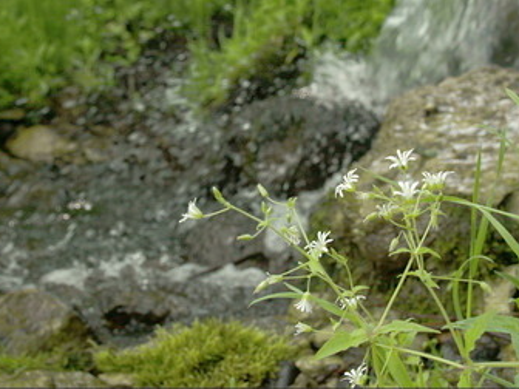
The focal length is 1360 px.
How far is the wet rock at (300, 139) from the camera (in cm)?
219.6
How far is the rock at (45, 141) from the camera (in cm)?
244.2
